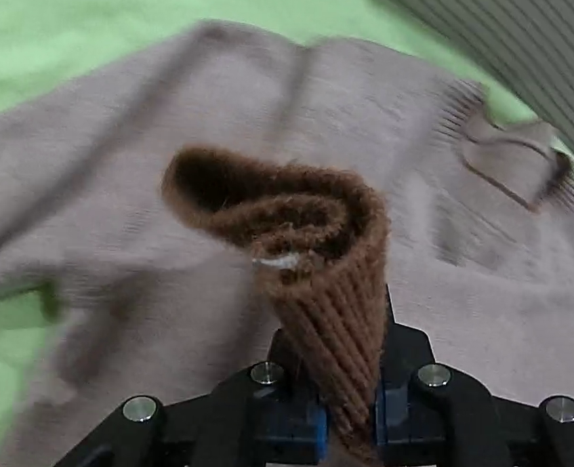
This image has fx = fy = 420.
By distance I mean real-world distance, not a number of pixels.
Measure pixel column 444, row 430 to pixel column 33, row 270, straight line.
Roughly 0.127 metres.
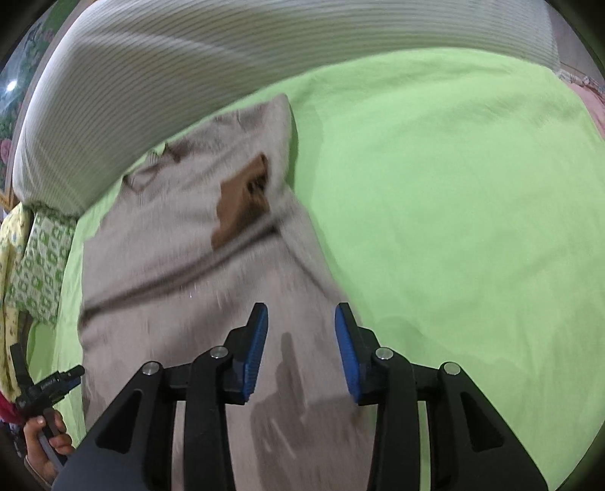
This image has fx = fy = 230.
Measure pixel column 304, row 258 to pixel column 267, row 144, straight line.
Roughly 0.121 metres.
